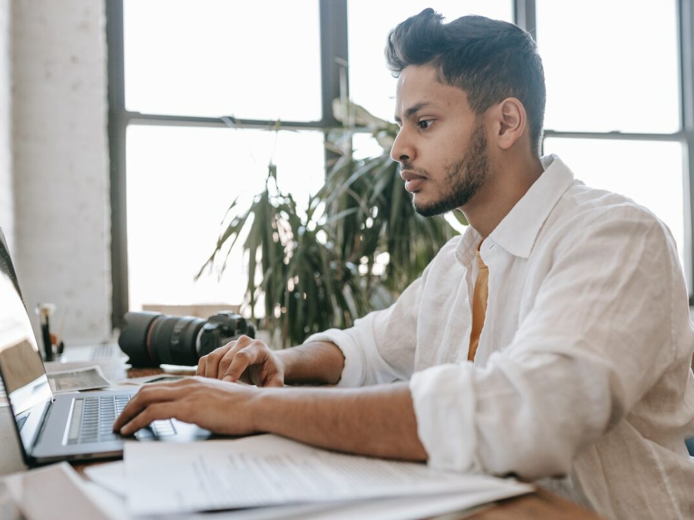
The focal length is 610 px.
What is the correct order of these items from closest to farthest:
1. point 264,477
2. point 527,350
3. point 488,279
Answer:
point 264,477, point 527,350, point 488,279

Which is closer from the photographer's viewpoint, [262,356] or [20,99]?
[262,356]

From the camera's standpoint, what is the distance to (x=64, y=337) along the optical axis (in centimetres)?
279

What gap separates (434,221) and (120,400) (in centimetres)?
189

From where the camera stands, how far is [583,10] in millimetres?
3837

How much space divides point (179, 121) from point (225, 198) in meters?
0.46

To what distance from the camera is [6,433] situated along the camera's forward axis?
33.2 inches

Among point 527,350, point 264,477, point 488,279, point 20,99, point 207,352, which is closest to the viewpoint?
point 264,477

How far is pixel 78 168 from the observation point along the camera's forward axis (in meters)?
2.82

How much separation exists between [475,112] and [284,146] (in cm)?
212

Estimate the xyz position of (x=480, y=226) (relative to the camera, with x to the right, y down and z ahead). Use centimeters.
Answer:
(27, -7, 123)

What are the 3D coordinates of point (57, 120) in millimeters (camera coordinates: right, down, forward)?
(-1328, -640, 2796)

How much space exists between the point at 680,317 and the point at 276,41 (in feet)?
9.60

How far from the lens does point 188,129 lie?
10.3 feet

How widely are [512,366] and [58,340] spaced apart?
1.97m

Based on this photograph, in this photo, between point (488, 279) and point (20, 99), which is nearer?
point (488, 279)

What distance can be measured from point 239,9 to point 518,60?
97.2 inches

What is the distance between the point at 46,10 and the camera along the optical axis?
9.15 ft

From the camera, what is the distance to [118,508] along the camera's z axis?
500 millimetres

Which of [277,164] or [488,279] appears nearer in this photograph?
[488,279]

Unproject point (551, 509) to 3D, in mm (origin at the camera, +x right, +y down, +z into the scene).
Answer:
(172, 210, 512)

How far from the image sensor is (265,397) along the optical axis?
708 mm

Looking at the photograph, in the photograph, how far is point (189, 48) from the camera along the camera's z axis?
3.19 m
